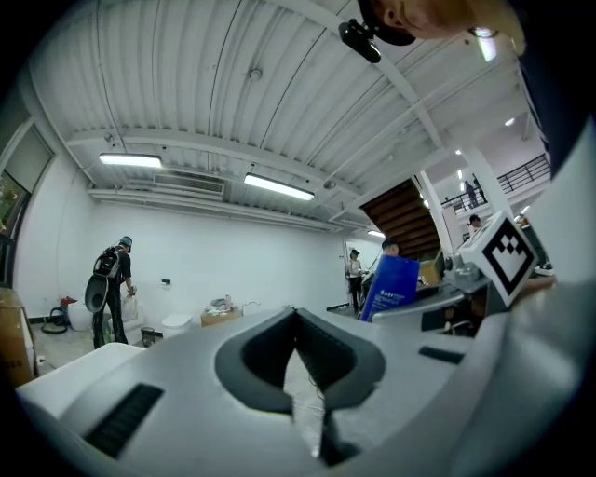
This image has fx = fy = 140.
(1) Need the farther of the bottle at 391,288 and the spot at 365,143 from the camera.
[1] the spot at 365,143 [2] the bottle at 391,288
Solution: 1
(2) What is the true 3D distance from the bottle at 391,288 to the spot at 417,158?
[1] 4.53 metres [2] 2.58 metres [3] 7.95 metres
Solution: 2
(3) Which of the spot at 178,240 and the spot at 417,158 is the camera farther from?
[1] the spot at 178,240 [2] the spot at 417,158
Solution: 1
(4) What's the range from the camera to the spot at 211,220?
[1] 22.03 metres [2] 2.69 metres [3] 10.93 metres [4] 5.43 metres
Solution: 2
(5) Between the spot at 253,183 and the spot at 369,191, what's closest to the camera?
[1] the spot at 369,191 [2] the spot at 253,183
Solution: 2
(6) Tell me the distance from the camera to the spot at 426,216.
[1] 2.57 metres [2] 4.14 metres [3] 6.68 metres
Solution: 1
